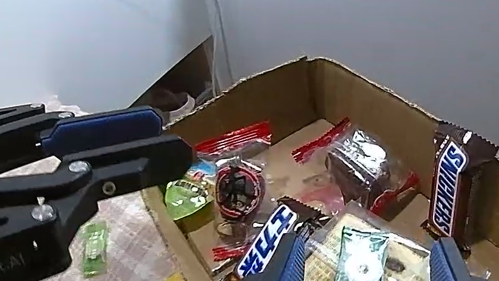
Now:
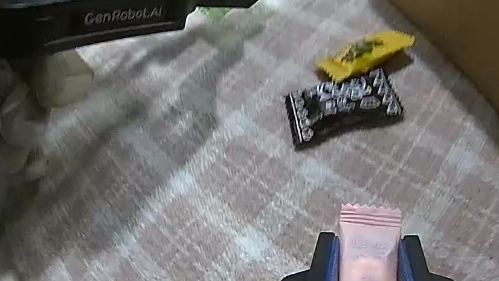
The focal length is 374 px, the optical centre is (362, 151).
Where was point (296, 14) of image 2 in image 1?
[121, 256]
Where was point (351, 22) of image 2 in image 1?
[156, 265]
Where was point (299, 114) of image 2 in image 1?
out of view
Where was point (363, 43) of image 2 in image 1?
out of view
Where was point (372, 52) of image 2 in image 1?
out of view
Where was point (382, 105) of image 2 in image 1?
out of view
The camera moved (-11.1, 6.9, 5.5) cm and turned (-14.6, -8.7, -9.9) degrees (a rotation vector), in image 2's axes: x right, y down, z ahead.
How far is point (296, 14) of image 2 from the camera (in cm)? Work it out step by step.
In image 1: (121, 256)
Lens distortion: too large to triangulate
Depth ≈ 21.2 cm
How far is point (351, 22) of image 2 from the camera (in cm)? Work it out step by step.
In image 1: (156, 265)
Lens distortion: too large to triangulate
Depth ≈ 20.6 cm
